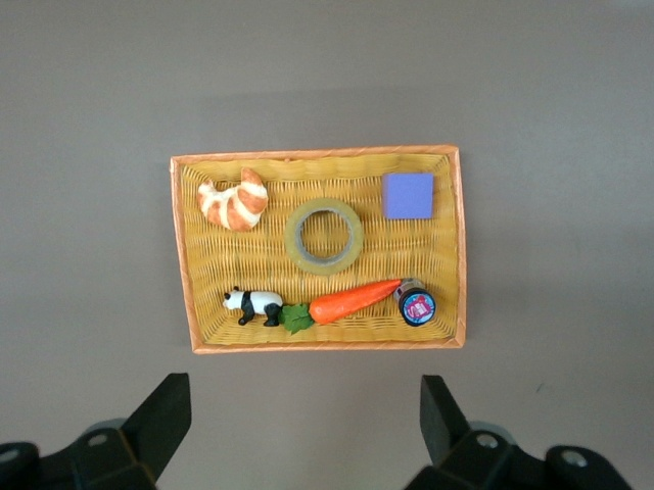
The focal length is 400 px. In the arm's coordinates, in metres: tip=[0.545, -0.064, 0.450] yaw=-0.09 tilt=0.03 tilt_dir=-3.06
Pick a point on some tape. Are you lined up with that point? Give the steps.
Tape: at (319, 265)
Where the gripper would land: (332, 266)
Error right in the image ≈ -0.017 m
Error up in the image ≈ 0.001 m
Image right, in the arm's axes = (cos(yaw), sin(yaw)) = (cos(-0.09), sin(-0.09)) = (0.996, -0.090)
Image up, in the arm's axes = (-sin(yaw), cos(yaw)) = (0.090, 0.996)
Move = error right × image right + error up × image up = -0.017 × (0.996, -0.090) + 0.001 × (0.090, 0.996) = (-0.017, 0.003) m
New position = tip + move = (0.545, -0.064) + (-0.017, 0.003) = (0.528, -0.061) m
Length of the move = √((-0.017)² + 0.003²) = 0.017 m
Lined up (within 0.02 m)? 0.017 < 0.02, so yes
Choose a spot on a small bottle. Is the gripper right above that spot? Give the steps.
Small bottle: at (416, 303)
Where the gripper would land: (332, 266)
Error right in the image ≈ 0.114 m
Error up in the image ≈ -0.046 m
Image right, in the arm's axes = (cos(yaw), sin(yaw)) = (cos(-0.09), sin(-0.09)) = (0.996, -0.090)
Image up, in the arm's axes = (-sin(yaw), cos(yaw)) = (0.090, 0.996)
Move = error right × image right + error up × image up = 0.114 × (0.996, -0.090) + (-0.046) × (0.090, 0.996) = (0.109, -0.056) m
New position = tip + move = (0.545, -0.064) + (0.109, -0.056) = (0.654, -0.120) m
Length of the move = √(0.109² + (-0.056)²) = 0.123 m
Lined up (within 0.02 m)? 0.123 ≥ 0.02, so no
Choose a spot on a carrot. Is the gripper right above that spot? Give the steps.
Carrot: at (328, 308)
Where the gripper would land: (332, 266)
Error right in the image ≈ -0.006 m
Error up in the image ≈ -0.065 m
Image right, in the arm's axes = (cos(yaw), sin(yaw)) = (cos(-0.09), sin(-0.09)) = (0.996, -0.090)
Image up, in the arm's axes = (-sin(yaw), cos(yaw)) = (0.090, 0.996)
Move = error right × image right + error up × image up = -0.006 × (0.996, -0.090) + (-0.065) × (0.090, 0.996) = (-0.012, -0.064) m
New position = tip + move = (0.545, -0.064) + (-0.012, -0.064) = (0.533, -0.128) m
Length of the move = √((-0.012)² + (-0.064)²) = 0.065 m
Lined up (within 0.02 m)? 0.065 ≥ 0.02, so no
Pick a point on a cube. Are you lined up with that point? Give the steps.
Cube: at (407, 193)
Where the gripper would land: (332, 266)
Error right in the image ≈ 0.103 m
Error up in the image ≈ 0.102 m
Image right, in the arm's axes = (cos(yaw), sin(yaw)) = (cos(-0.09), sin(-0.09)) = (0.996, -0.090)
Image up, in the arm's axes = (-sin(yaw), cos(yaw)) = (0.090, 0.996)
Move = error right × image right + error up × image up = 0.103 × (0.996, -0.090) + 0.102 × (0.090, 0.996) = (0.112, 0.092) m
New position = tip + move = (0.545, -0.064) + (0.112, 0.092) = (0.657, 0.028) m
Length of the move = √(0.112² + 0.092²) = 0.145 m
Lined up (within 0.02 m)? 0.145 ≥ 0.02, so no
